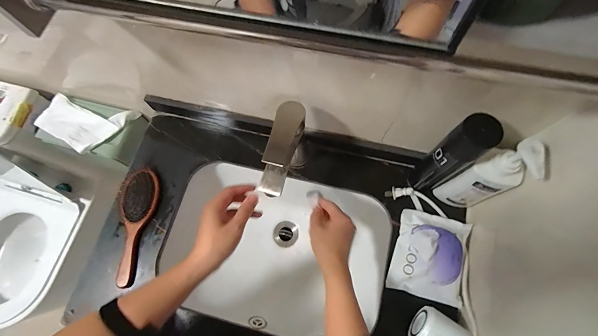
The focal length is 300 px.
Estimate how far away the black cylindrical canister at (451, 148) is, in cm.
47.1
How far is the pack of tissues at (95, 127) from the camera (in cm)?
75.7
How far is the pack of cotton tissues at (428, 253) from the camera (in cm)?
52.7
